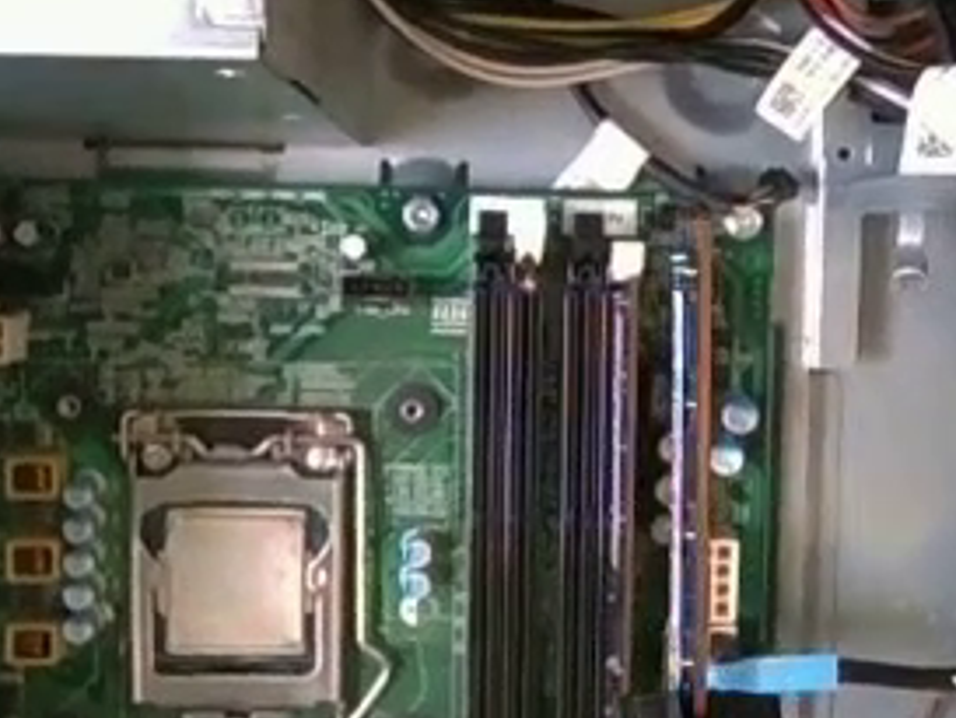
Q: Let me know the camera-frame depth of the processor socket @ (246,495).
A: 30.6 centimeters
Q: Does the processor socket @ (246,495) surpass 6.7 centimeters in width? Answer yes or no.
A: No
